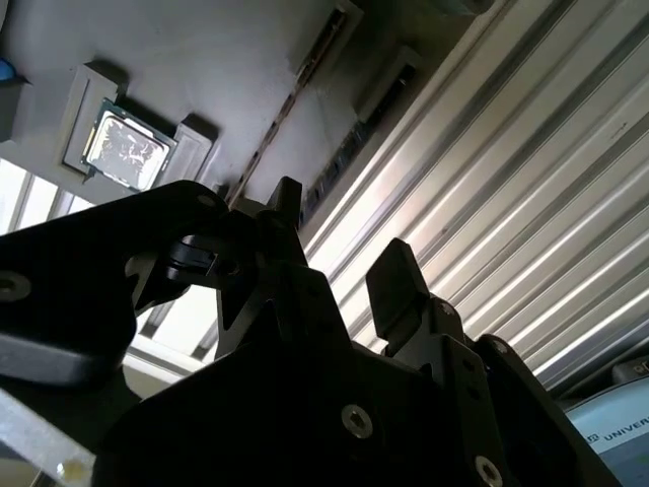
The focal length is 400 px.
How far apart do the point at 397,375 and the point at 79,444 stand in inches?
2.31

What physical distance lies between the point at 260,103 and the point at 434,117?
0.289 ft

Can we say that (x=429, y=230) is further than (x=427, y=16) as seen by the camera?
Yes

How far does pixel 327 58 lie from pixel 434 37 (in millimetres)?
54

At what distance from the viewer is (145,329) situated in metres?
0.282

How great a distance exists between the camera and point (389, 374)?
85mm

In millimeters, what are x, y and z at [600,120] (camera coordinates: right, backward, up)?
(143, -205, 63)

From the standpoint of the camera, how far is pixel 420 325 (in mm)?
114

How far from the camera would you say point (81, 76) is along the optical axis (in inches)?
7.02

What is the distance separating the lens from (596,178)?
221 mm

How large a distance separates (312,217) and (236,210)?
112 mm

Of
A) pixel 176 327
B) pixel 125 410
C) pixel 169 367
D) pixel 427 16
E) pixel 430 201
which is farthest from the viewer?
pixel 169 367

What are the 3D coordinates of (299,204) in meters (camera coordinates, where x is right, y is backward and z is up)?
(-0.008, -0.132, 0.012)

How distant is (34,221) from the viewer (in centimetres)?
23.4

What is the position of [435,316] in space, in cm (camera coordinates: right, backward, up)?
(3.2, -11.4, -2.1)

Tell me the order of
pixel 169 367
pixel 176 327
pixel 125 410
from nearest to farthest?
1. pixel 125 410
2. pixel 176 327
3. pixel 169 367

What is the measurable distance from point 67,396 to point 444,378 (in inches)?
2.76

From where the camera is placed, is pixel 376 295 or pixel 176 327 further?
pixel 176 327

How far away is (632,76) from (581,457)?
0.194 meters

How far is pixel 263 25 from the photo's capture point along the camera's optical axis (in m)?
0.177

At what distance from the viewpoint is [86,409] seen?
2.42 inches

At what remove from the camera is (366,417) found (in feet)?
0.210

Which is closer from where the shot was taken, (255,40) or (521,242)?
(255,40)
